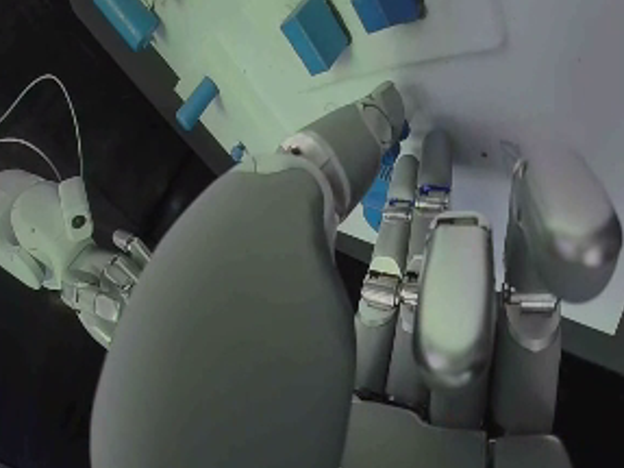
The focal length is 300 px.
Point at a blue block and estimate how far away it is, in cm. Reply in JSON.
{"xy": [314, 29], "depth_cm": 10.0}
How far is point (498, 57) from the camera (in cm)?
8.4
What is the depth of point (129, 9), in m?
0.195
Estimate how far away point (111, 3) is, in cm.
18.6
